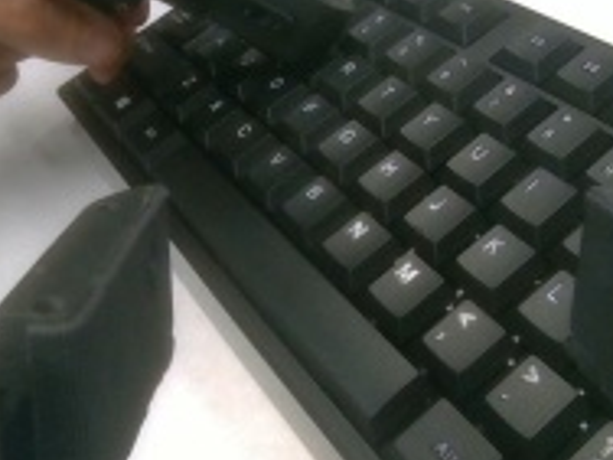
How far away from the viewer does the point at x=549, y=288 sit? (in mm)
Looks like 152 millimetres.
Give me the range from the camera to the point at x=17, y=445. (in mm)
67 millimetres from the camera.
Looking at this photo, what's the depth of the point at x=585, y=383? (in mm)
Roughly 142 millimetres.
